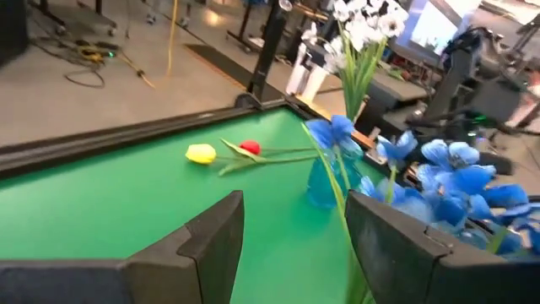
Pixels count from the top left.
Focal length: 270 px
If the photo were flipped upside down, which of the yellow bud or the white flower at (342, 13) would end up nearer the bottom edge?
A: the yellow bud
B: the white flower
B
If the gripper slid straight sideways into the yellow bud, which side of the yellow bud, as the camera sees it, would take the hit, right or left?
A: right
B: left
A
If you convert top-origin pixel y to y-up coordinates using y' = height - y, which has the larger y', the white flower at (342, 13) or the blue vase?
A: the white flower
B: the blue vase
A
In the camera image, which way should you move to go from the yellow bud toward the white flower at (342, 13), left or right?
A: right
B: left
A
